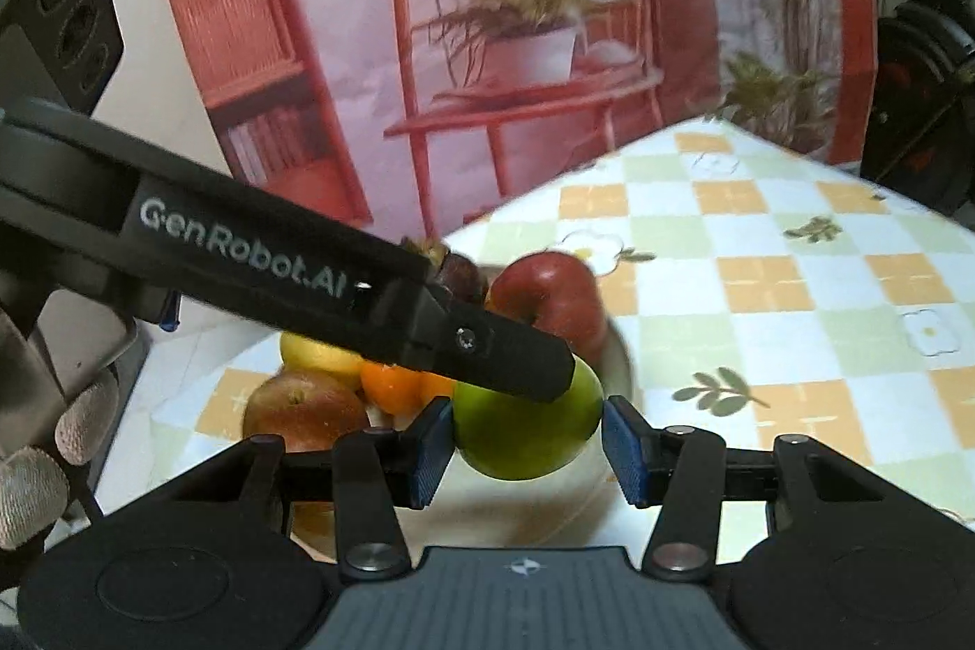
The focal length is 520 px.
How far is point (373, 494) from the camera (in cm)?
7.2
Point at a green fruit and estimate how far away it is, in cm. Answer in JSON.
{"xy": [507, 437], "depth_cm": 12.6}
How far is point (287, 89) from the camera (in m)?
0.68
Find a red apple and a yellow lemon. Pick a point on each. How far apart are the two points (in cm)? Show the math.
Red apple: at (550, 289), depth ≈ 22.8 cm
Yellow lemon: at (294, 359), depth ≈ 24.0 cm
Offset across the image ≈ 13.1 cm
Depth offset = 24.0 - 22.8 = 1.2 cm
Total distance = √(offset across the image² + depth offset²) = √(13.1² + 1.2²) = 13.2 cm
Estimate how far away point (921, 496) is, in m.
0.17
